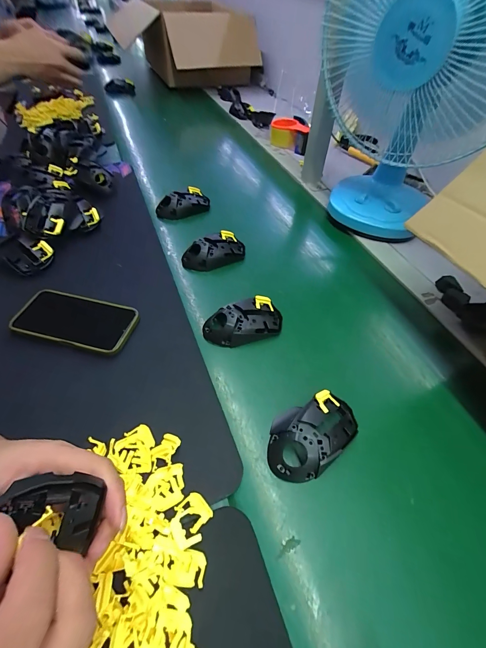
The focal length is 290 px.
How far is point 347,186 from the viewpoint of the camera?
2.121ft

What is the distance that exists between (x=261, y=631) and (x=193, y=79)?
149.5 cm

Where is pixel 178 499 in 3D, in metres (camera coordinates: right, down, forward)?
(-0.064, 0.173, 0.283)

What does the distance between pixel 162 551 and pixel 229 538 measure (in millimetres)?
65

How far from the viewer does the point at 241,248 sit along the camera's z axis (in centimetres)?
52.8

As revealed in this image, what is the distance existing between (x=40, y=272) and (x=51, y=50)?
0.537 meters

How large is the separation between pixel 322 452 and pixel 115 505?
20.5 cm

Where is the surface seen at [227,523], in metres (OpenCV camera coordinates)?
(-0.016, 0.197, 0.283)

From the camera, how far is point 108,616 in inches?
9.17

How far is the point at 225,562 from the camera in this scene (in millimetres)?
278

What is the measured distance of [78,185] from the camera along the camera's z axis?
595mm

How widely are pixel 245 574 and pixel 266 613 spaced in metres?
0.032

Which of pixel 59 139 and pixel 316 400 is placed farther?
pixel 59 139

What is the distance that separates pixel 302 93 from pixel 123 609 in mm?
1365

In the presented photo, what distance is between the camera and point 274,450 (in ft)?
1.045

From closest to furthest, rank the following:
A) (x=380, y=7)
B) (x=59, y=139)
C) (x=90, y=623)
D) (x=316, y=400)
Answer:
(x=90, y=623)
(x=316, y=400)
(x=380, y=7)
(x=59, y=139)

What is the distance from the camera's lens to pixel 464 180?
13.94 inches

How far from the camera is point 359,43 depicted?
446mm

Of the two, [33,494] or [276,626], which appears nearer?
[33,494]

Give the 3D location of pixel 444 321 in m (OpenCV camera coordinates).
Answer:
(0.331, -0.004, 0.470)

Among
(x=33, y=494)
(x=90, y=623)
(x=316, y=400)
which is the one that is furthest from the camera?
(x=316, y=400)

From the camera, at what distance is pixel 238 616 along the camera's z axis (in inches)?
10.27

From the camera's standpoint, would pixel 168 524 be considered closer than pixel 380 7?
Yes
